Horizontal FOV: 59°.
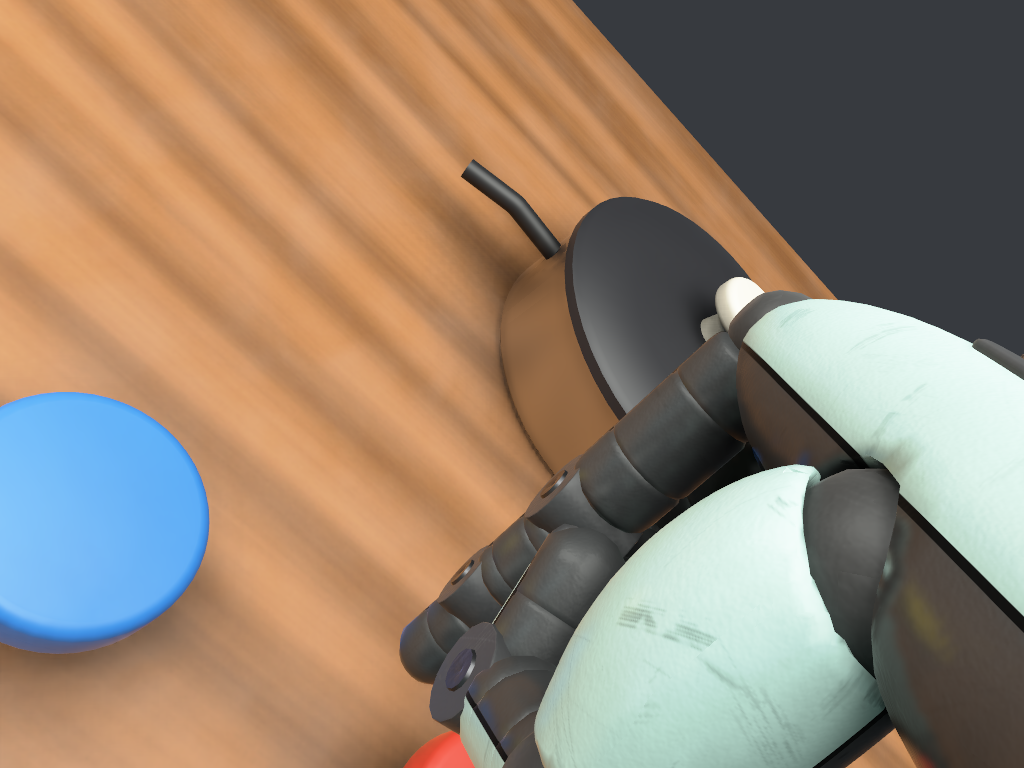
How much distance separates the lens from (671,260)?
0.43 m

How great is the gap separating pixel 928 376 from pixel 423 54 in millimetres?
448

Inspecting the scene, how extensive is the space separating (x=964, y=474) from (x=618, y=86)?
0.59 meters

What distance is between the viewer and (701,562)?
0.08 metres

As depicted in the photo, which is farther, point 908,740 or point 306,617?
point 306,617

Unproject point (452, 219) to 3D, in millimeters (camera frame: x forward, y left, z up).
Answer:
(440, 29, 79)

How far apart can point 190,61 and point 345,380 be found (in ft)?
0.49

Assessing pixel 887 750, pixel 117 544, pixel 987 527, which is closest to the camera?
pixel 987 527

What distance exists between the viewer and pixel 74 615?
0.706ft

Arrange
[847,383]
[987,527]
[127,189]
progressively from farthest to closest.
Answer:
[127,189], [847,383], [987,527]

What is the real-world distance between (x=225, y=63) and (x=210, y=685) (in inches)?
10.10

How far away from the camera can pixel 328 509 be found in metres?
0.32

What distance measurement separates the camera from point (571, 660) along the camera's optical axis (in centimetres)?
8.6

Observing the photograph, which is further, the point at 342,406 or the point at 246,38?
the point at 246,38

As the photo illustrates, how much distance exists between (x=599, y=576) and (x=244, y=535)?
0.21 meters

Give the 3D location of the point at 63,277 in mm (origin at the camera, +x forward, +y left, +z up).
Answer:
(297, 146, 35)

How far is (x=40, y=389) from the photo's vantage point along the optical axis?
0.28 meters

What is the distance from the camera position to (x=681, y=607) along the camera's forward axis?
3.06 inches

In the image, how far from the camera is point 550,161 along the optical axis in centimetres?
52.1

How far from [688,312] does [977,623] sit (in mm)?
363

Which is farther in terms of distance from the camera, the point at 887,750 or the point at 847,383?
the point at 887,750

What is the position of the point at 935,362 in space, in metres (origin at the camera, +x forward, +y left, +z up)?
(0.085, -0.039, 0.002)

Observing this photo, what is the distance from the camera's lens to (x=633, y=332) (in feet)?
1.26
